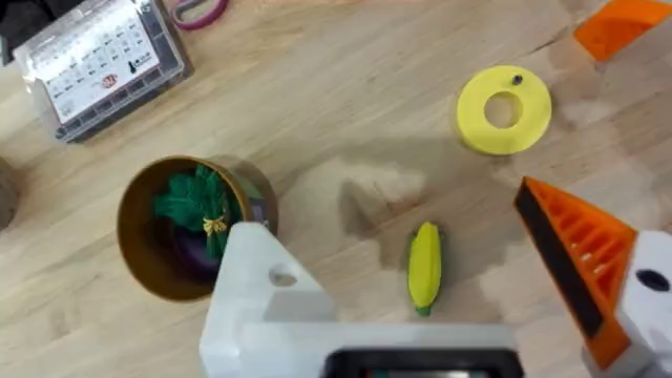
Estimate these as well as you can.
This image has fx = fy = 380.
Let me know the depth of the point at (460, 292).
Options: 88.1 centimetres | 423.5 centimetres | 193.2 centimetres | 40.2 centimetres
40.2 centimetres
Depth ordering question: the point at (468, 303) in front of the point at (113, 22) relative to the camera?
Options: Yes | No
Yes
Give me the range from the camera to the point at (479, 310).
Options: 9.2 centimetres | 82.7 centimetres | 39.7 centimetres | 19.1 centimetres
39.7 centimetres
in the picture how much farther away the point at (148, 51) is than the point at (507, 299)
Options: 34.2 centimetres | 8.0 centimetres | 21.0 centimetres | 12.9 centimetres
8.0 centimetres
